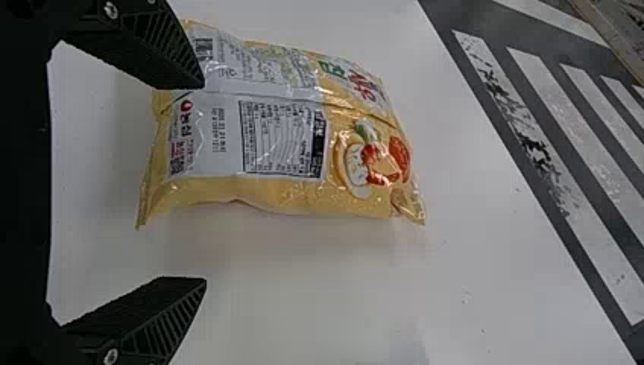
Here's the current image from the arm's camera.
Weighing the spot at (530, 49) against the spot at (67, 245) for camera distance, the nearer is the spot at (67, 245).
The depth gap between the spot at (193, 15) and the farther spot at (588, 158) is 86.6 inches.
Seen from the camera, the spot at (409, 320) lies at a depth of 11.0 inches.
In camera coordinates, the spot at (126, 286) has a depth of 7.9 inches.
Along the camera's viewing axis, the spot at (612, 120) is 128.8 inches out.
The Euclidean distance from the spot at (409, 320) to the spot at (67, 245) measures 10.0 inches.
